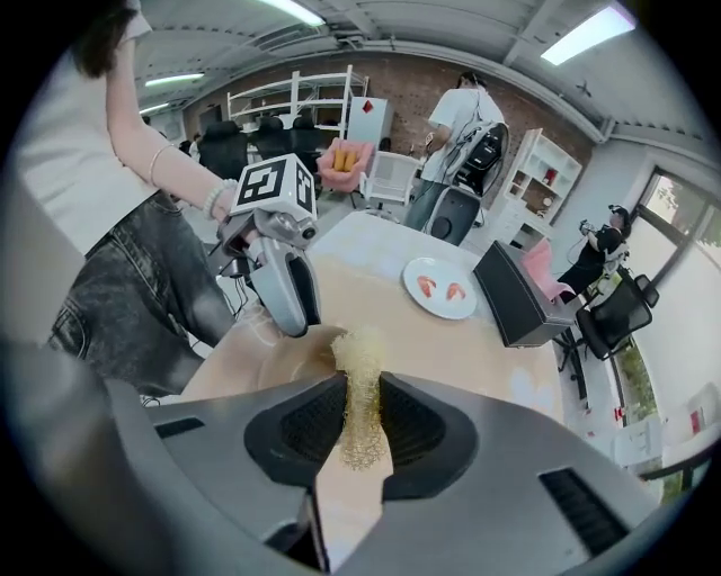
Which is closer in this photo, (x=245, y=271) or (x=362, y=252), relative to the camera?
(x=245, y=271)

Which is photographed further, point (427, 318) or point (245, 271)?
point (427, 318)

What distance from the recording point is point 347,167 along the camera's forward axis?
7.145ft

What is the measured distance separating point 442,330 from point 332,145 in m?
2.921

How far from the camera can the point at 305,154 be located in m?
2.101

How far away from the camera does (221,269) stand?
173 mm

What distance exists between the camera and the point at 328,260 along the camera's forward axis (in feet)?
1.092

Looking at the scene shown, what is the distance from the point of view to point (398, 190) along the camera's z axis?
5.610ft

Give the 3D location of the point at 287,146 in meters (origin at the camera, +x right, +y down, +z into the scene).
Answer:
(-1.056, -2.024, 1.842)

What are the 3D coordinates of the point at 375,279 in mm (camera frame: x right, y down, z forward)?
(23, -22, 317)

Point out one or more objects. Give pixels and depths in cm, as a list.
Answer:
- scrubber [361,377]: 10.2 cm

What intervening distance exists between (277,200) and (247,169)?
0.080m

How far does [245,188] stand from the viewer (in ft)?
0.479

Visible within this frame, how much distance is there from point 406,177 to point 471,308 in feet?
5.970

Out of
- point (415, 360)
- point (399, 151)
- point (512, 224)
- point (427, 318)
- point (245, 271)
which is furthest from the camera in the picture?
point (399, 151)

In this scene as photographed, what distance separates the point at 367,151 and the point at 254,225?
8.716 feet

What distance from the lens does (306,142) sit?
2.029 meters

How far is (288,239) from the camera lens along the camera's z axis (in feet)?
0.605
